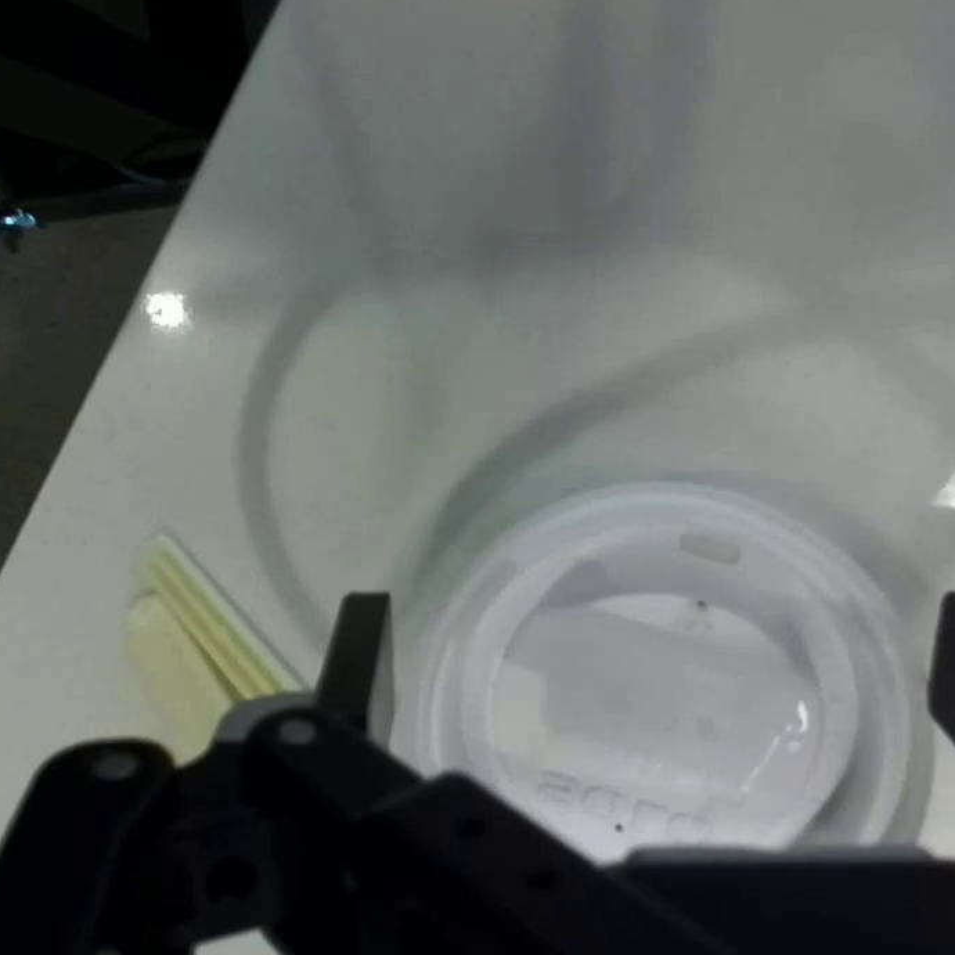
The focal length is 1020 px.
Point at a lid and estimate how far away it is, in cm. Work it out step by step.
Location: (659, 653)
Endpoints: (421, 685), (894, 652)
Size in pixels = √((894 - 421)² + (685 - 652)²) = 474 px
Physical size ≈ 8.9 cm
Depth = focal length · physical size / size in pixels = 1020 · 8.9 / 474 = 19.2 cm
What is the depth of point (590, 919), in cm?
7.8
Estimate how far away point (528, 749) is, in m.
0.201
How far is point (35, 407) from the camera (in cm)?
118.8
